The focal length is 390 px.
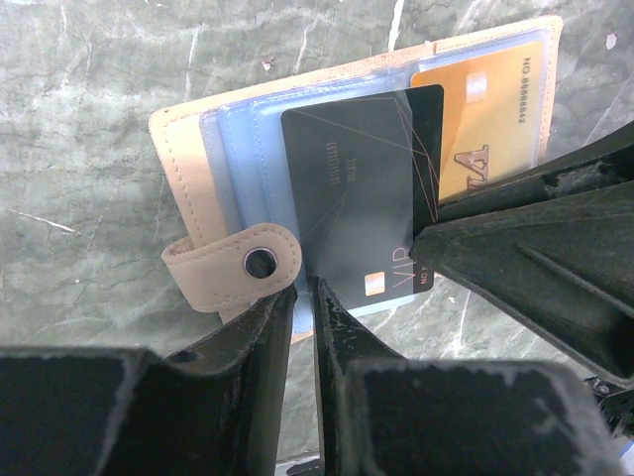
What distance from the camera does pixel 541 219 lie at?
0.384 feet

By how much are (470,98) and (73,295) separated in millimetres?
155

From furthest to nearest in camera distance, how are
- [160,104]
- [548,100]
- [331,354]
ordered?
[548,100], [160,104], [331,354]

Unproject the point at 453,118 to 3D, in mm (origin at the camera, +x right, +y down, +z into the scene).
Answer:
(51, -46, 145)

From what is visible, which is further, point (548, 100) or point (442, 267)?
point (548, 100)

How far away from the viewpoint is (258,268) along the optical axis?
0.453ft

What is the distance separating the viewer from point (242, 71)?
0.391ft

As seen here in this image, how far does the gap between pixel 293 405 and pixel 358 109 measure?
0.455 feet

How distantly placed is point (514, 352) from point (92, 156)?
0.848 feet

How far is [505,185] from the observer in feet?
0.49

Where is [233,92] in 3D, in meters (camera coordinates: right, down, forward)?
(-0.025, -0.045, 0.119)

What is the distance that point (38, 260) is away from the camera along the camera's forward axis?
0.12m

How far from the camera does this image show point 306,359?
0.585 ft

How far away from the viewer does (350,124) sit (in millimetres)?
128

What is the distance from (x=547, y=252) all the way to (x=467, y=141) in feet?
0.18

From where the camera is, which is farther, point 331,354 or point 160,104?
point 160,104

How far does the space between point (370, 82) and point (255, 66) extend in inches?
1.49

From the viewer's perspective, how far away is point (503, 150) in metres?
0.16

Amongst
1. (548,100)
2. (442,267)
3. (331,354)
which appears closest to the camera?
(331,354)

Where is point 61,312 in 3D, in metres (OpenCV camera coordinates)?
(-0.083, 0.024, 0.126)

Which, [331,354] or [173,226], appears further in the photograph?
[173,226]

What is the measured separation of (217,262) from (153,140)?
1.72 inches

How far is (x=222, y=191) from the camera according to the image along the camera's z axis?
0.407 feet
